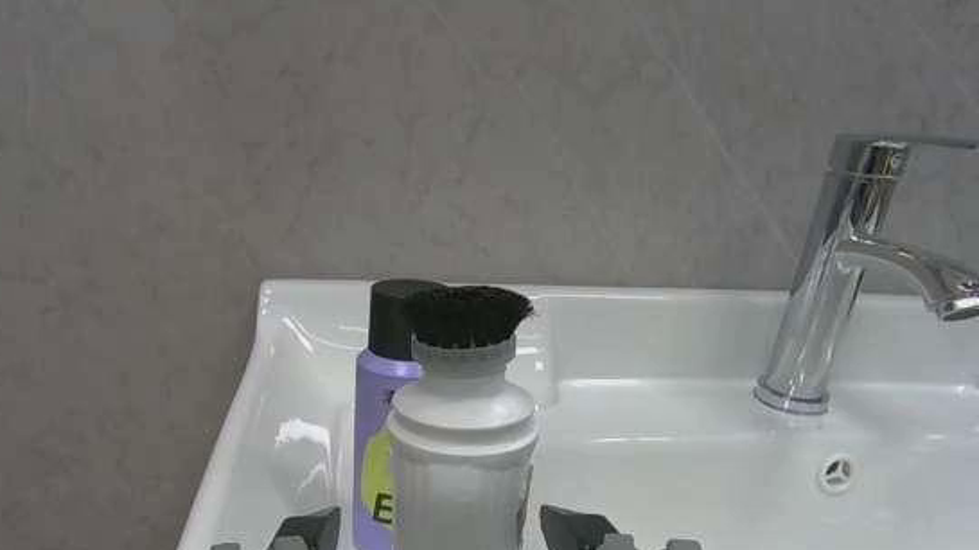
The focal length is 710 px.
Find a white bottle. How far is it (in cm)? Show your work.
Pixel: (462, 425)
Endpoints: (392, 466), (528, 462)
Size in the image = √((528 − 392)² + (466 − 462)²) = 136 px
Real size ≈ 3.5 cm
Depth = focal length × real size / size in the image = 710 × 3.5 / 136 = 18.3 cm
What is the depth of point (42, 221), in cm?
49.9
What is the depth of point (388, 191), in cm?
50.7
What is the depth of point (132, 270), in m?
0.515
